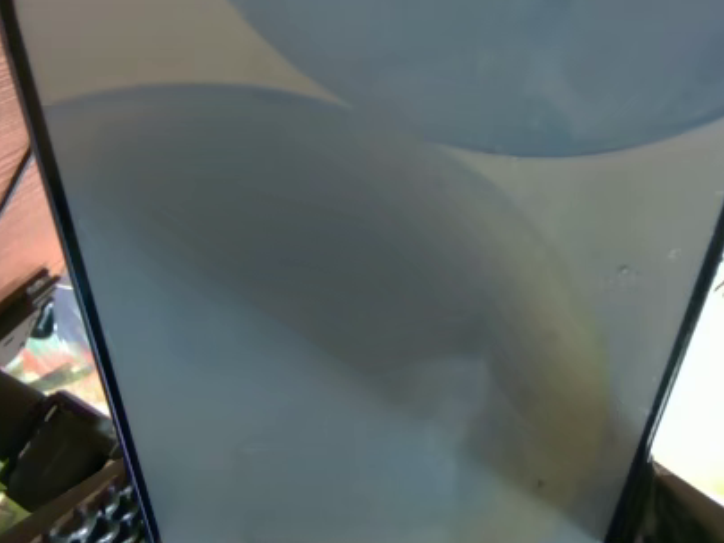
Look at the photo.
In this picture, how far from the camera is the point at (x=177, y=177)? A rough figure will do. 6 cm.
In this photo, does the point at (x=134, y=297) lie less than 5 cm from the point the shot was taken from? No.
What's the depth to the point at (x=599, y=476)? A rough figure will do. 8 cm.
Camera-to-point at (x=267, y=484) range? A rough figure will do. 9 cm.
Report the point-to-point distance between the point at (x=152, y=324) and the point at (x=569, y=234). A rough figure will do. 5 cm.
